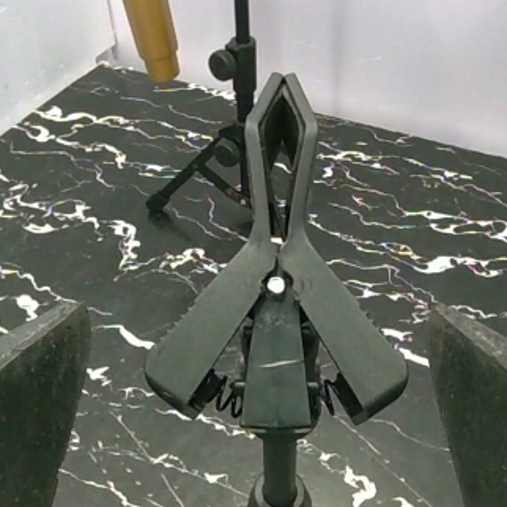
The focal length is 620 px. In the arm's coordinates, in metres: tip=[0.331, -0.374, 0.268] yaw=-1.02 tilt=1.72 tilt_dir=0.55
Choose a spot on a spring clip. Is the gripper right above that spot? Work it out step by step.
Spring clip: at (277, 288)
Where the gripper would land: (257, 319)
Offset right in the picture ≈ 0.004 m
Offset up in the picture ≈ -0.012 m (as if seen from straight overhead; perspective puts the point's pixel above the landing spot)
Picture right, in the arm's axes = (cos(yaw), sin(yaw)) = (cos(-1.02), sin(-1.02)) = (0.523, -0.852)
Picture up, in the arm's axes = (-sin(yaw), cos(yaw)) = (0.852, 0.523)
Move = offset right × picture right + offset up × picture up = 0.004 × (0.523, -0.852) + (-0.012) × (0.852, 0.523) = (-0.008, -0.010) m
Target = tip + move = (0.331, -0.374) + (-0.008, -0.010) = (0.323, -0.384) m
Distance to move = √((-0.008)² + (-0.010)²) = 0.013 m
Lined up (within 0.02 m)? 0.013 < 0.02, so yes
